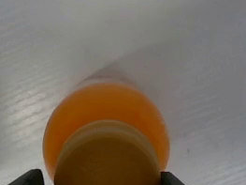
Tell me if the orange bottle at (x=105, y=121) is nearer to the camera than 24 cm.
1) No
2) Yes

2) Yes

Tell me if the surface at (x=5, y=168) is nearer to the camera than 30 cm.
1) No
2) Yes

2) Yes

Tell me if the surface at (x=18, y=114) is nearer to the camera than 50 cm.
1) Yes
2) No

1) Yes

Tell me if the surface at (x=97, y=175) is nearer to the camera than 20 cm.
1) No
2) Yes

2) Yes

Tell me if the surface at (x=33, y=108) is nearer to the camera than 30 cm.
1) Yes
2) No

1) Yes

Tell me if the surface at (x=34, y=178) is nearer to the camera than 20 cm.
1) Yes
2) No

1) Yes

